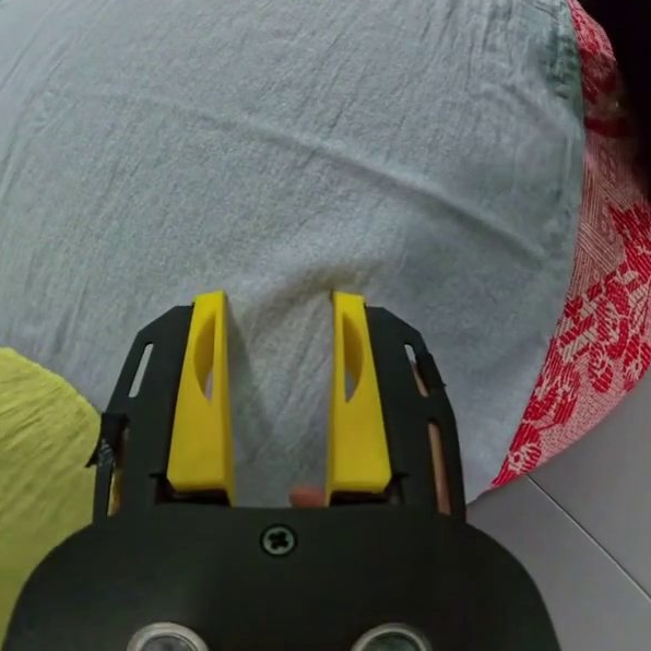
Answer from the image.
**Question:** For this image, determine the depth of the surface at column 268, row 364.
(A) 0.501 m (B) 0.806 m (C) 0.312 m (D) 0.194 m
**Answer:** (C)

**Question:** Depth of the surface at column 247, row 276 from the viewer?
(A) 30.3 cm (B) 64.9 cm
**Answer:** (A)

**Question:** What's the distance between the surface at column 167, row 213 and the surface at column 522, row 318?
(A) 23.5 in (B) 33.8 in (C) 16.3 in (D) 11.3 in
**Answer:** (C)

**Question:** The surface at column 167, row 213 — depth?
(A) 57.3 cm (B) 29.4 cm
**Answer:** (B)

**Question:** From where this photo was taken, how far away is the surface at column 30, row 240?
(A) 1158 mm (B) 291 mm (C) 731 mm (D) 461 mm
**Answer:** (B)

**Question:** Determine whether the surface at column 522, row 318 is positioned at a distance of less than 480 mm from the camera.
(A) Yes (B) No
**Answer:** (A)

